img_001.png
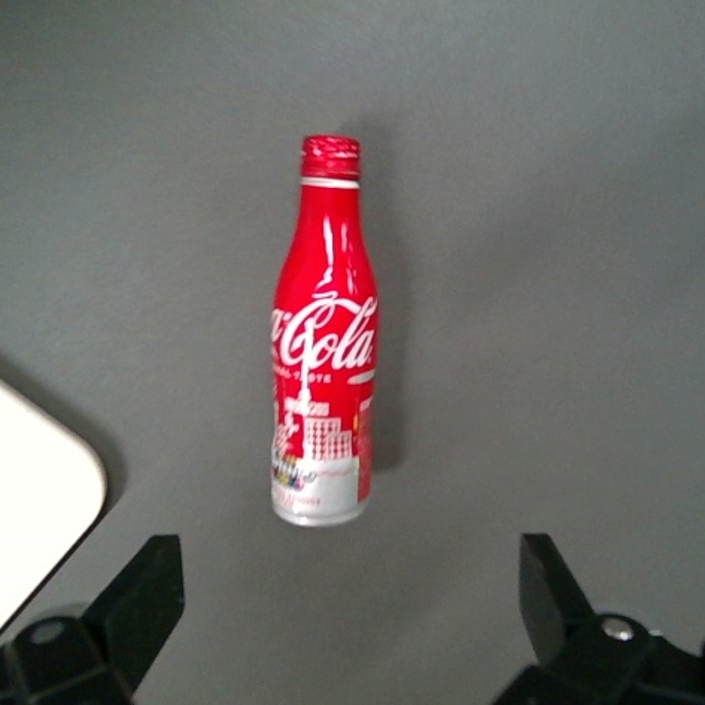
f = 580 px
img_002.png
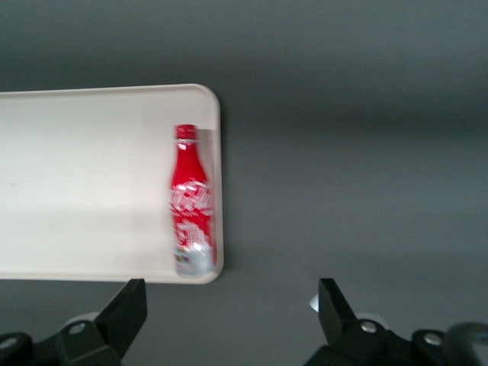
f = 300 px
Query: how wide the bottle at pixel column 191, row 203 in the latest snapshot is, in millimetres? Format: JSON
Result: {"answer_mm": 53}
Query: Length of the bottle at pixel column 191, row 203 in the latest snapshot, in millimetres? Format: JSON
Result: {"answer_mm": 192}
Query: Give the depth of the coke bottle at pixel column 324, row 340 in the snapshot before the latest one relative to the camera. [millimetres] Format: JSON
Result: {"answer_mm": 261}
